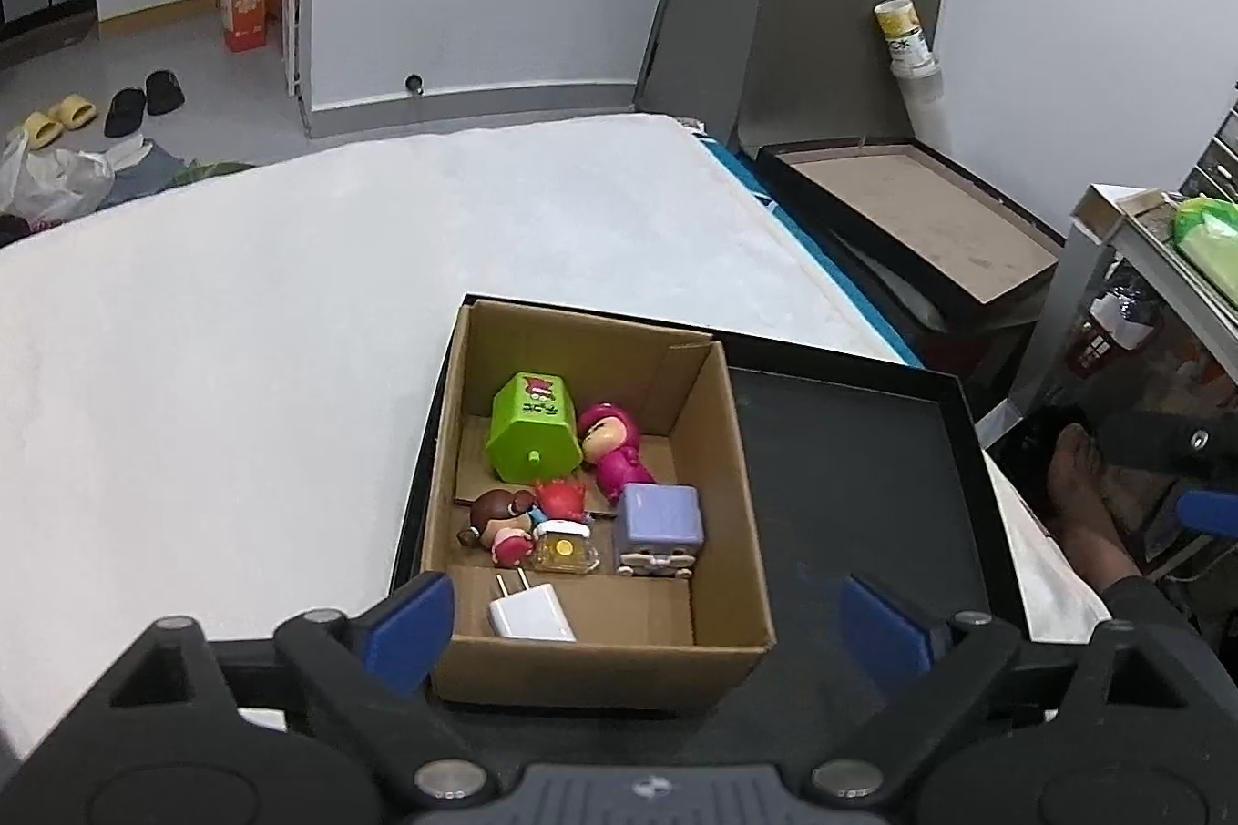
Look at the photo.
Q: is the lilac cube-shaped toy at (659, 520) too wide for a gripper opening of 2 centimeters? Format: JSON
A: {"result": true}
Q: Relative to the lilac cube-shaped toy at (659, 520), where is the green block toy at (532, 417) along the camera's left/right, up/down and forward/back axes? Measure in cm. Use signs: + is right and down and forward. Format: JSON
A: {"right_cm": -7.1, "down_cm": -5.6, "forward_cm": 1.0}
Q: For the lilac cube-shaped toy at (659, 520) to reach the location of the magenta figurine at (608, 430), what distances along the camera's left/right, up/down and forward/back are needed? Measure in cm. Positive means right and down and forward. Format: JSON
A: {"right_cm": -3.0, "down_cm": -4.8, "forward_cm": 4.2}
Q: Check this for me: is the green block toy at (532, 417) narrower than 2 centimeters? Format: JSON
A: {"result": false}
Q: Which way does the brown cardboard box at (669, 368) have to go in the picture to reach the lilac cube-shaped toy at (659, 520)? Up or down? Format: JSON
A: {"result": "down"}
